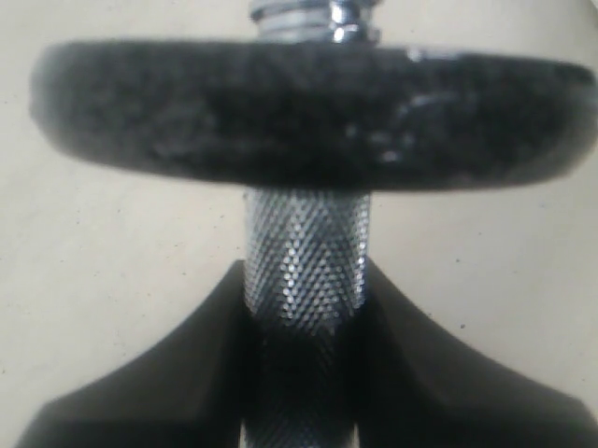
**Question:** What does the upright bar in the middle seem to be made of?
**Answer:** Shiny metal

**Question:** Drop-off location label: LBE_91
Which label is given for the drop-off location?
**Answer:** The drop-off location is labelled LBE_91.

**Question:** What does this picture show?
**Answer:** A close view of a textured metal bar with a dark, rounded disc around it, in front of a pale, speckled surface, with dark shapes at the bottom.

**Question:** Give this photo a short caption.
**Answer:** Dark disc on a knurled bar

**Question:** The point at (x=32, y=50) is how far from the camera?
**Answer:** 332 mm

